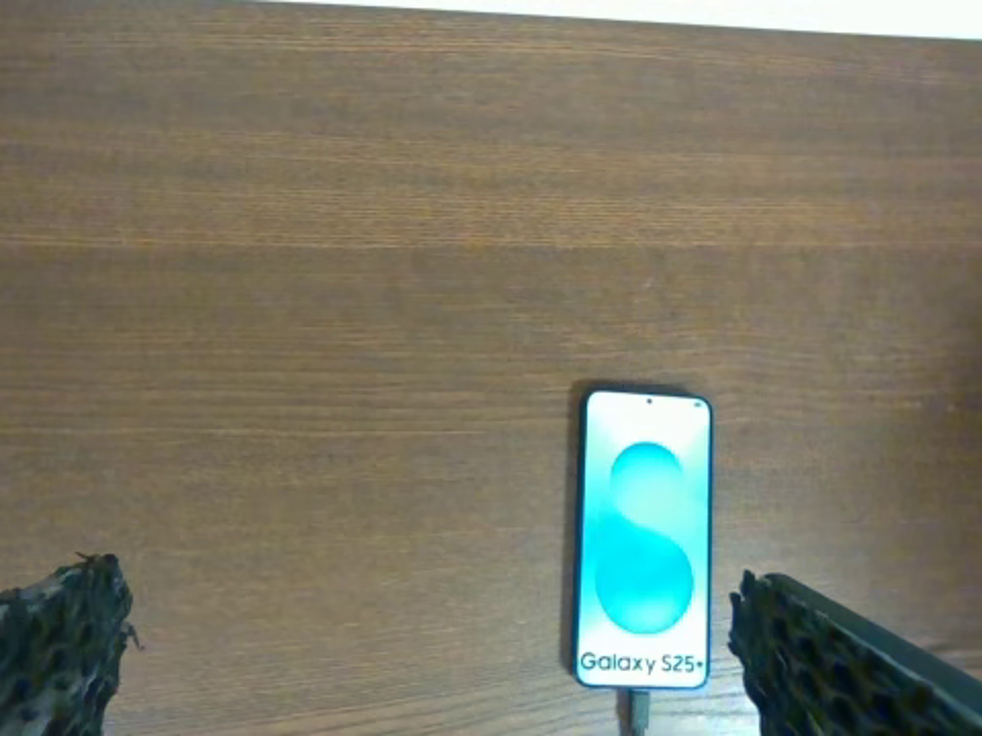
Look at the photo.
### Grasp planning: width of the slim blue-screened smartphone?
2.9 inches

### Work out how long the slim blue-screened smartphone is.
6.3 inches

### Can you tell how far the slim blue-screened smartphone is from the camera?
14.6 inches

